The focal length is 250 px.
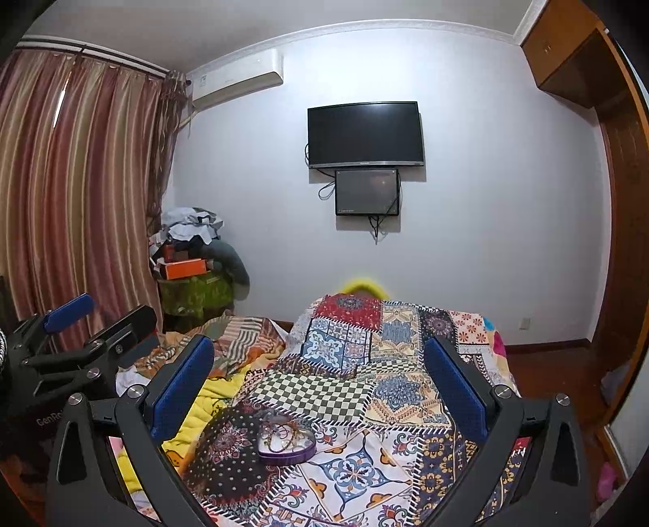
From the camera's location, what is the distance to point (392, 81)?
1.283 metres

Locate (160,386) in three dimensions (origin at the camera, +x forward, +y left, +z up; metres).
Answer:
(0.075, 0.060, -0.046)

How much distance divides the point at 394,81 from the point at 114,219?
2.161 m

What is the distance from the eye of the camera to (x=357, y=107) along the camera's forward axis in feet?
4.426

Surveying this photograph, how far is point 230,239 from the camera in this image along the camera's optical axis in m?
1.861

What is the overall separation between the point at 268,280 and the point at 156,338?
3.120ft

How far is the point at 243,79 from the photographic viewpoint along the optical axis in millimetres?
1433

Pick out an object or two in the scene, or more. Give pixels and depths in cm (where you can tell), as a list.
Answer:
- patchwork quilt (365, 405): 41.8 cm
- purple heart-shaped tin (287, 442): 34.0 cm
- curtain (81, 195)

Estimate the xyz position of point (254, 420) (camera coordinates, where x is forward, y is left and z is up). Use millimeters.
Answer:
(406, 119, -293)

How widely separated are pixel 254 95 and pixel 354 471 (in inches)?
85.97

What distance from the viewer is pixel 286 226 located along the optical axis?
1711 mm

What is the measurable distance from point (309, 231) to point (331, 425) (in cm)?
138.3

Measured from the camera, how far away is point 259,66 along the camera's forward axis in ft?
4.516

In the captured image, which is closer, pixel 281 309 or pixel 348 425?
pixel 348 425

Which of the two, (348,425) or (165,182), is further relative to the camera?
(165,182)

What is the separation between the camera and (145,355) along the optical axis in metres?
0.937

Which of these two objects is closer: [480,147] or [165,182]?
[480,147]

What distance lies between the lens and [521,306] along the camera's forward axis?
1320 millimetres
